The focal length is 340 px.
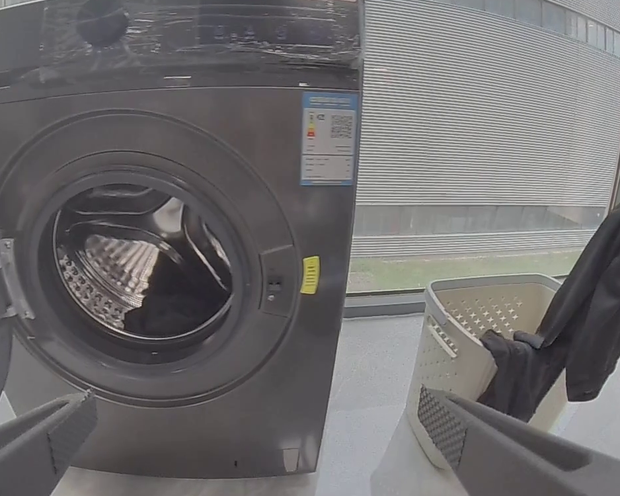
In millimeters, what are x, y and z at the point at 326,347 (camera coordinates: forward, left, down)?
(516, -26, 150)

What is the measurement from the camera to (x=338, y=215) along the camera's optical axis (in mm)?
437

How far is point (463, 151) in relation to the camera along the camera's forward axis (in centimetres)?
114.5

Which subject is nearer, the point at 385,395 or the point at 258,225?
the point at 258,225

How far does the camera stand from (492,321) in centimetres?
82.1

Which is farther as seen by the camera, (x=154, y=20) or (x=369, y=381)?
(x=369, y=381)

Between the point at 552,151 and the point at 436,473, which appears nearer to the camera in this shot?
the point at 436,473

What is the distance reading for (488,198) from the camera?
4.072ft

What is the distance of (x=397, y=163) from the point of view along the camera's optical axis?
1.109 m

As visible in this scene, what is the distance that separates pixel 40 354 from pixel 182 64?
19.35 inches

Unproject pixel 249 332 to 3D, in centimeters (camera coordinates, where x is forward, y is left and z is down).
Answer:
(48.6, 8.5, 12.4)

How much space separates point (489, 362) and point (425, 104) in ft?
2.727

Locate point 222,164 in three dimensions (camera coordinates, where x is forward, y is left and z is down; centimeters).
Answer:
(38.5, 10.1, -9.8)

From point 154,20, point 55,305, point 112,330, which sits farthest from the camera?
point 112,330

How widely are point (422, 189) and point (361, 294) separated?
434mm

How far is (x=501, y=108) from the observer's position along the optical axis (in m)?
1.114

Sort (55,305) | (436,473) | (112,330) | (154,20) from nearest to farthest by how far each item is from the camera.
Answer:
(154,20), (55,305), (112,330), (436,473)

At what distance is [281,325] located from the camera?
486mm

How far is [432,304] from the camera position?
27.01 inches

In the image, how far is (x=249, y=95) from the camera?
1.169 ft

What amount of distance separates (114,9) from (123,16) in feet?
0.044

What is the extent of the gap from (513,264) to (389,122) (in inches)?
33.84

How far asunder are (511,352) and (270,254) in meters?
0.414
